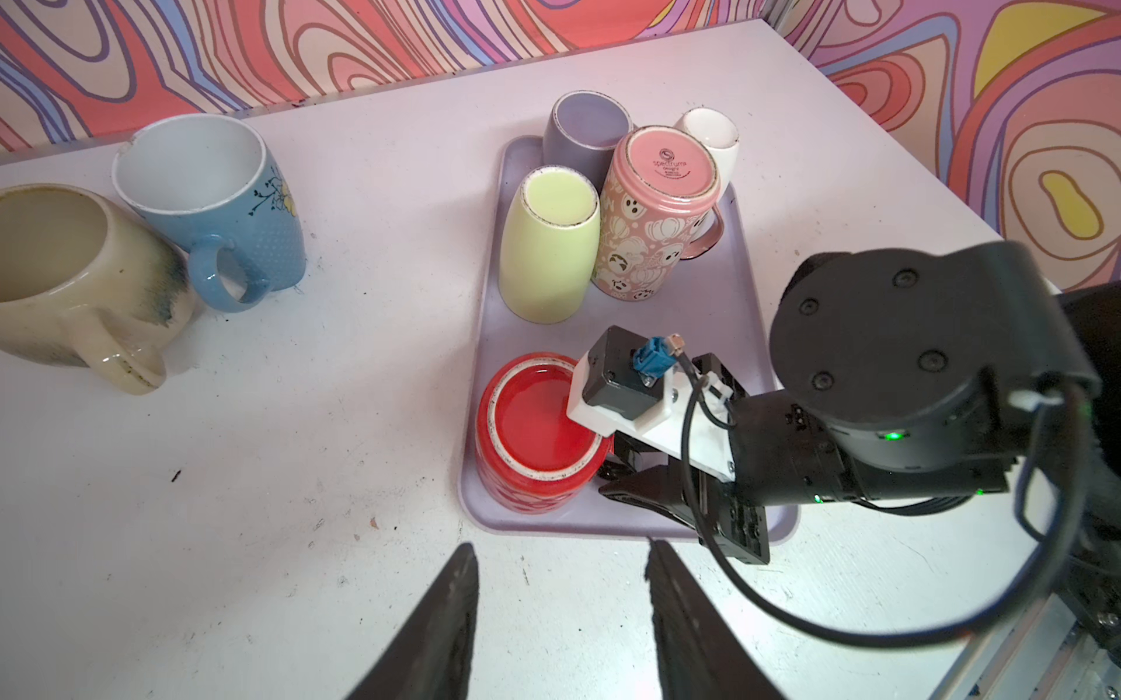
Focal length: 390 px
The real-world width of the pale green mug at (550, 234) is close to 2.8 in.
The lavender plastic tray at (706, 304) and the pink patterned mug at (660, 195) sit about 5.9 in from each other.
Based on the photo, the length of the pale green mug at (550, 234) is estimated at 4.7 in.
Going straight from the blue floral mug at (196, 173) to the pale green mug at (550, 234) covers 10.1 in.
